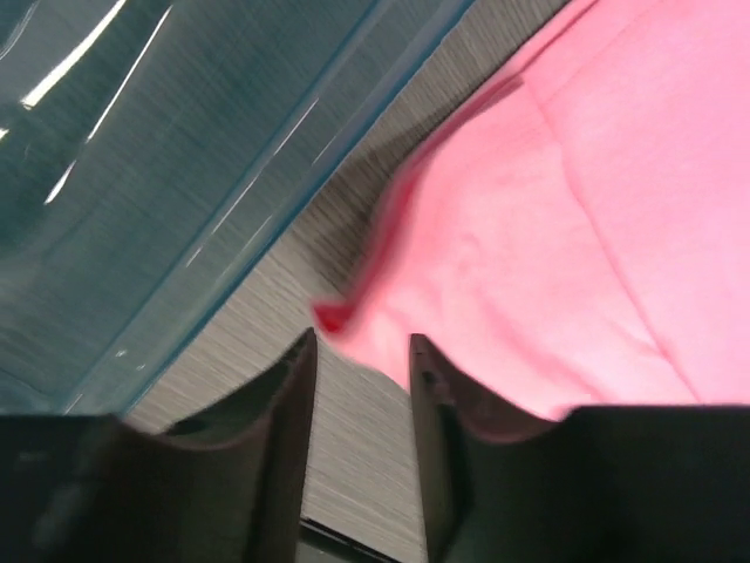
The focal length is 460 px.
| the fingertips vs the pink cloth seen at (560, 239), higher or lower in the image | lower |
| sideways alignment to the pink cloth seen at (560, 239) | right by 4 inches |
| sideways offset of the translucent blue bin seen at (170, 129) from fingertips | left by 3 inches |
